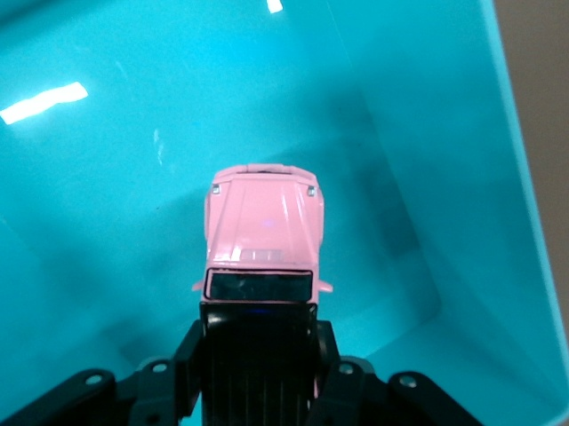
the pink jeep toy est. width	2 inches
